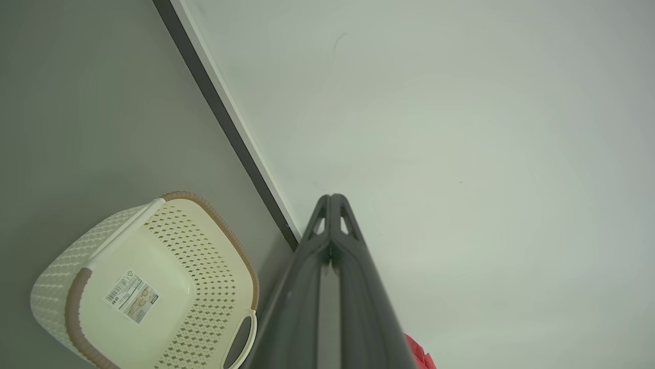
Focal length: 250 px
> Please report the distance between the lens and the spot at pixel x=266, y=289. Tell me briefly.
That's 710 millimeters.
